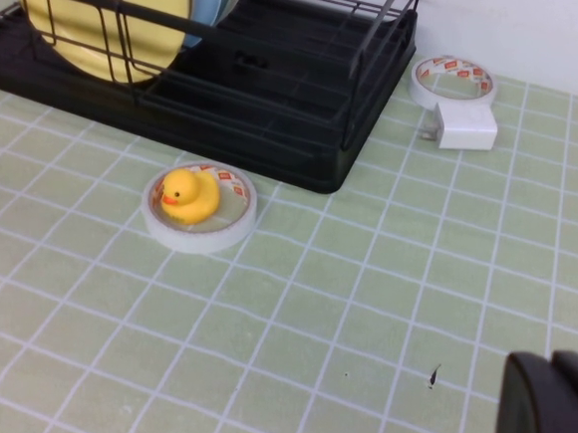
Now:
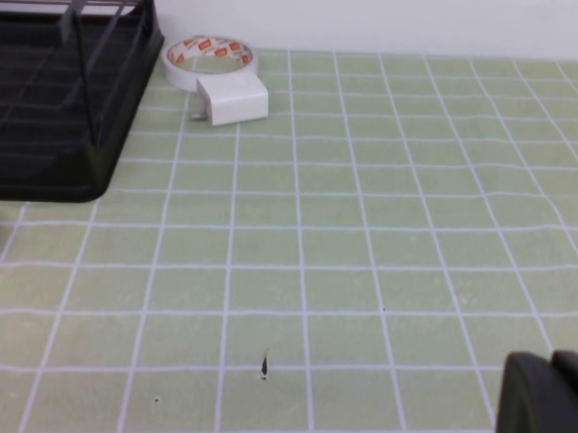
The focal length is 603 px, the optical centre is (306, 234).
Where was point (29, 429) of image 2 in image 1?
[256, 364]
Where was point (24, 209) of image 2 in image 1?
[278, 188]
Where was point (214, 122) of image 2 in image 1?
[441, 146]
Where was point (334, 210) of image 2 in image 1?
[527, 258]
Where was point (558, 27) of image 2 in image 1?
out of view
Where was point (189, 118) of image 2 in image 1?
[420, 136]
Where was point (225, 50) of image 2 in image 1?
[468, 73]
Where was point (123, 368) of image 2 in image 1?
[326, 341]
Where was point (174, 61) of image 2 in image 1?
[420, 75]
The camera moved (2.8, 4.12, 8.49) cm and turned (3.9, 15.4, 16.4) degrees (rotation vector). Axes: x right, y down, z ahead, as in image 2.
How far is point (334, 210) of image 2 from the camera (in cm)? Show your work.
In image 1: (527, 258)
Lens distortion: small
Corrected for the turn = (527, 258) rotated by (-3.9, -15.4, -16.4) degrees = (362, 259)
Shift in y = 259 - 210 = 49 px
Pixels from centre = 259 - 234 = 25 px
Depth = (focal length × move down - pixels from centre × move ahead) / shift = (603 × 4.12 - 25 × 8.49) / 49 = (2484.36 - 212.25) / 49 = 2272.11 / 49 = 46.4 cm
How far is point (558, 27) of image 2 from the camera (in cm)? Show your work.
In image 1: out of view, so can't triangulate
Depth by eye ≈ 69.1 cm
